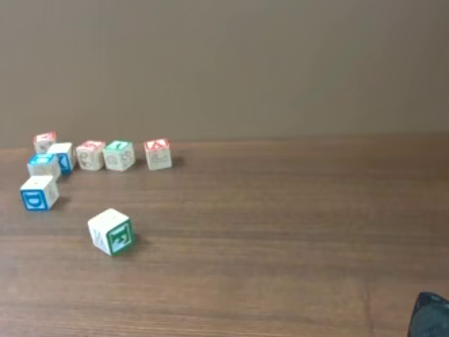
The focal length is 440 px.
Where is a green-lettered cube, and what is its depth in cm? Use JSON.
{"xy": [111, 229], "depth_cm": 41.1}
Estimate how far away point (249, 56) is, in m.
0.581
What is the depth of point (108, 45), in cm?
60.1
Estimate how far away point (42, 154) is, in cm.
57.6
